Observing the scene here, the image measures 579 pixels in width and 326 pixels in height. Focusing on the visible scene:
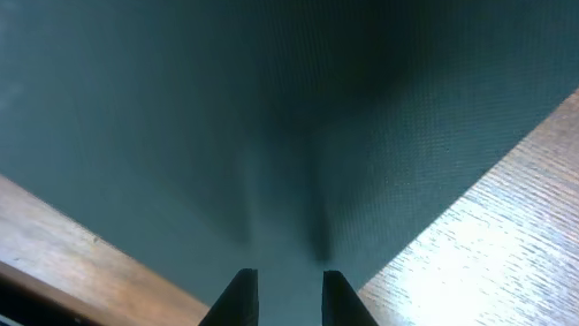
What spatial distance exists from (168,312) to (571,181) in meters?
0.247

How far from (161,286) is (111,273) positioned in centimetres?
3.8

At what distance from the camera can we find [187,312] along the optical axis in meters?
0.254

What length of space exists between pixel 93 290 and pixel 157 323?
0.165 feet

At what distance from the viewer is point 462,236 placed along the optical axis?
7.41 inches

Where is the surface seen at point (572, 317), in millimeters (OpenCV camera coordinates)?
(147, 80, 195)

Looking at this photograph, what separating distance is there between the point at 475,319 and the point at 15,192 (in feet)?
0.954

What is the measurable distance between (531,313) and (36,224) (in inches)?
11.99

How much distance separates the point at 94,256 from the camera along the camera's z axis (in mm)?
250

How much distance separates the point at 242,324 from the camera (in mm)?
68

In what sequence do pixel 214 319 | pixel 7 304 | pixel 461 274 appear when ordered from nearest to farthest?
pixel 214 319 → pixel 461 274 → pixel 7 304

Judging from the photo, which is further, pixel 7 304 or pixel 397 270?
pixel 7 304

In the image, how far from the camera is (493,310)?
0.203 m

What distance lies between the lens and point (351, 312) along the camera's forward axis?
0.230ft

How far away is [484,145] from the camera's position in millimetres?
88

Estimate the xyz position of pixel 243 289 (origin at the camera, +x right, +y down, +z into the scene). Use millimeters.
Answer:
(-10, 27, 80)

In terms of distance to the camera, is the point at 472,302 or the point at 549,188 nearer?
the point at 549,188

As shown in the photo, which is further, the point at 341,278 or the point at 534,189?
the point at 534,189

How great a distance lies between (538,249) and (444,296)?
53 mm

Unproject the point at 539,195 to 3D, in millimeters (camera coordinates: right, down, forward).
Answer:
(115, 15, 171)

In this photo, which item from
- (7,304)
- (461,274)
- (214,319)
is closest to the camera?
(214,319)

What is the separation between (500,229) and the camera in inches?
7.18

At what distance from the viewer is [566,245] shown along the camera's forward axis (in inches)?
7.04
